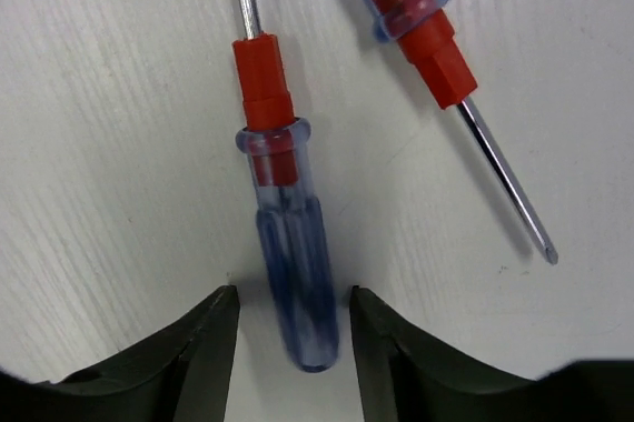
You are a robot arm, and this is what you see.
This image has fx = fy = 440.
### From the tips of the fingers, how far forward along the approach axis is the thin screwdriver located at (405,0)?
26 mm ahead.

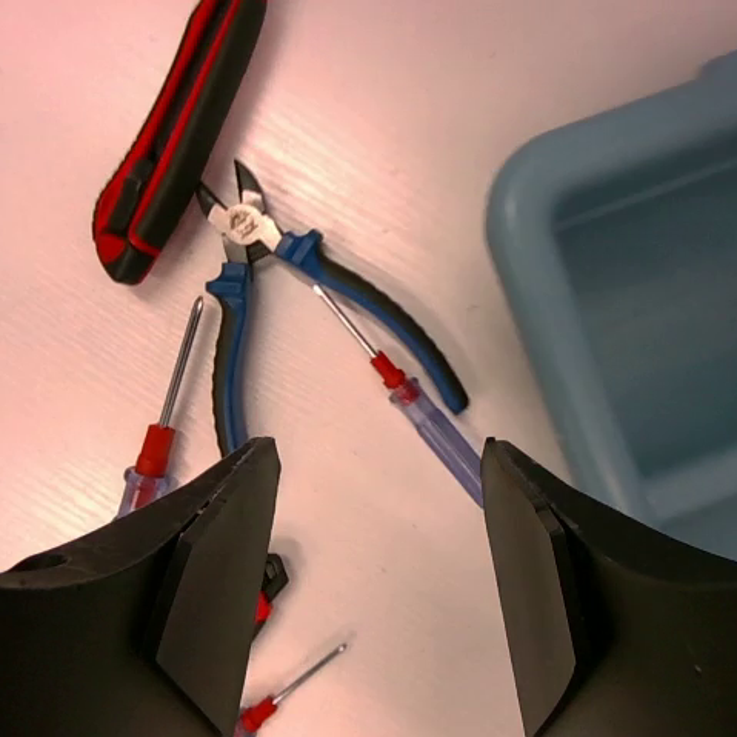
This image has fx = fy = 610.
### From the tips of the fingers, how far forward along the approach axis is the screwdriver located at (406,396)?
88 mm ahead.

